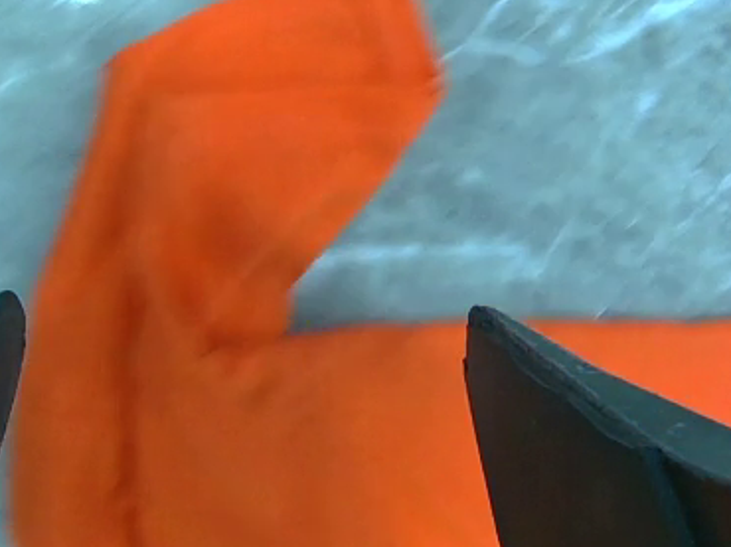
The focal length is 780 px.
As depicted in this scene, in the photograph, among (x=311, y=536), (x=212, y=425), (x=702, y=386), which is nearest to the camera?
(x=212, y=425)

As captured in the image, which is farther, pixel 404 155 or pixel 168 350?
pixel 404 155

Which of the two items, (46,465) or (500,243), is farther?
(500,243)

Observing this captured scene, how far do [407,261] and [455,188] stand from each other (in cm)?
3.0

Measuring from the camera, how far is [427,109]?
26.0cm

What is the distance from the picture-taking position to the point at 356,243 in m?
0.26

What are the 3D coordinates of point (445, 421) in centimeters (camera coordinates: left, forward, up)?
(-2.9, 29.4, -5.4)

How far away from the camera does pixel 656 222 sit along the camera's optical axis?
312mm

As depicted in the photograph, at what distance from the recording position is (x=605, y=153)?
0.29 metres

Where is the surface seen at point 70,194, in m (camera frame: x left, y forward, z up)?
(0.088, 0.222, 0.024)

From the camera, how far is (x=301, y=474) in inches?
10.63

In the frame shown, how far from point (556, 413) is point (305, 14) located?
0.17 meters

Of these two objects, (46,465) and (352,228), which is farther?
(352,228)

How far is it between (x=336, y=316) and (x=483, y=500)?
0.324 feet

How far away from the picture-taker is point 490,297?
0.29 meters

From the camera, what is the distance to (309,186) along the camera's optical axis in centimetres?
24.8

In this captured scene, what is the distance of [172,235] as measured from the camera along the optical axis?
232 mm

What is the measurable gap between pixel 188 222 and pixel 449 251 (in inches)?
3.75

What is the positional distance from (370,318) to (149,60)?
11.5 cm

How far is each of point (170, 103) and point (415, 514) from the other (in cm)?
17.5

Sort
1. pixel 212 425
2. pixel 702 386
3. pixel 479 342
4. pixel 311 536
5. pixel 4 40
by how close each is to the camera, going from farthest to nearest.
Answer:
pixel 702 386 → pixel 311 536 → pixel 212 425 → pixel 4 40 → pixel 479 342

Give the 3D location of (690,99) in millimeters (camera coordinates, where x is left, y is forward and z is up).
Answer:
(-122, 303, 66)

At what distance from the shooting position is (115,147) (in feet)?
0.72
